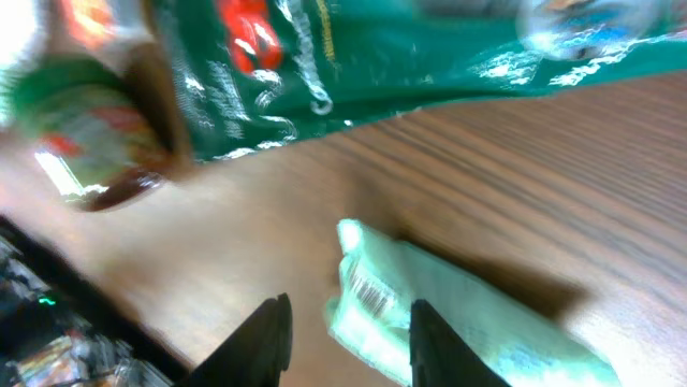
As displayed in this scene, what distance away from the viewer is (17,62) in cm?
27.6

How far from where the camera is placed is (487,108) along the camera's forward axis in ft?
0.46

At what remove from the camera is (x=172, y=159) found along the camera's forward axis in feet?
0.83

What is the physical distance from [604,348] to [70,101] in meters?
0.31

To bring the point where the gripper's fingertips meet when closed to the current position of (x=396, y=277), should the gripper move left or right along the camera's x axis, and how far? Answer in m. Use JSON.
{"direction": "right", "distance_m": 0.026}

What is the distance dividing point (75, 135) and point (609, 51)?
0.26 meters

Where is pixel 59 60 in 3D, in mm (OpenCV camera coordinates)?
(-172, -81, 211)

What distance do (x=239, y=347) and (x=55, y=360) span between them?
48.2cm

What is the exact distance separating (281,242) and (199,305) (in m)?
0.14

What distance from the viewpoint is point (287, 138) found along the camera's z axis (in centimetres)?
17.6

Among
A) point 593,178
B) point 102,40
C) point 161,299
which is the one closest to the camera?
point 593,178

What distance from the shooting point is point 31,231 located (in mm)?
447

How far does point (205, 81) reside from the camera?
19.3cm

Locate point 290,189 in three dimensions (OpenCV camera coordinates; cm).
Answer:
(-3.0, -0.2, 20.8)

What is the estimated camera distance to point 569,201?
0.14 meters

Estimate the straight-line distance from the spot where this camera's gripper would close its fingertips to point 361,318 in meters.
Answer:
0.07

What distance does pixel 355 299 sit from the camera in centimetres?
16.4

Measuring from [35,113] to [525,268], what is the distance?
10.85 inches

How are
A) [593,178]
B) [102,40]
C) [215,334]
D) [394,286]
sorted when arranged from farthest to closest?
[215,334]
[102,40]
[394,286]
[593,178]

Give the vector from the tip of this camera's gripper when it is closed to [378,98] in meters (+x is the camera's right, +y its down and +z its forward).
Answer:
(0.016, -0.074, 0.050)

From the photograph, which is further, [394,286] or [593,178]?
[394,286]

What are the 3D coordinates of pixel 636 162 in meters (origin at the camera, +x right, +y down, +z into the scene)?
(0.106, -0.011, 0.124)

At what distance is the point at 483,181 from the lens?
15.2cm

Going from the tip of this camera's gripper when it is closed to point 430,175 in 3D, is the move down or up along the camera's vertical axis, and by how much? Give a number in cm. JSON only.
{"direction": "up", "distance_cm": 4.3}

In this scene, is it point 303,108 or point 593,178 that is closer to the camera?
point 593,178

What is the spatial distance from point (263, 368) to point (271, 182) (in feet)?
0.48

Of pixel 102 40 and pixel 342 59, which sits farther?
pixel 102 40
